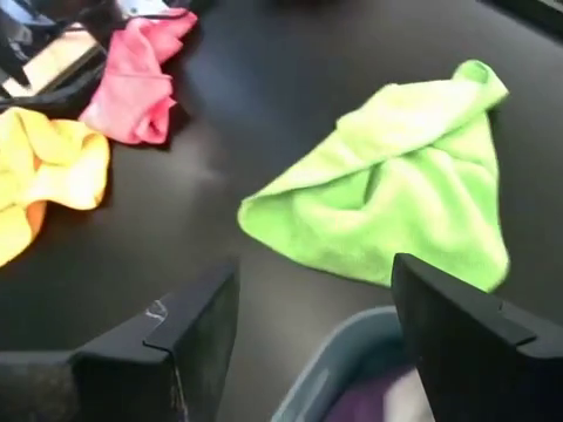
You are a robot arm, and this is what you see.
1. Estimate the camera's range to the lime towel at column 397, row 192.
336 millimeters
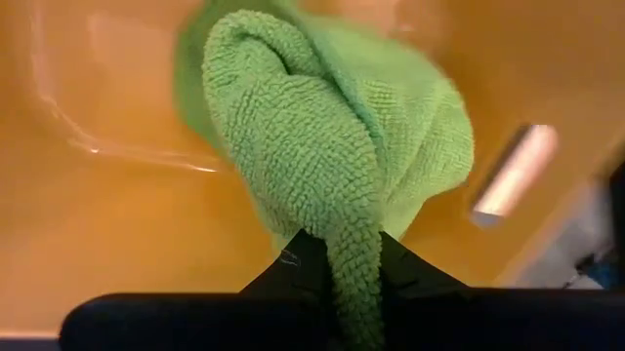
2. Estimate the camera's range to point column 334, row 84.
99 millimeters
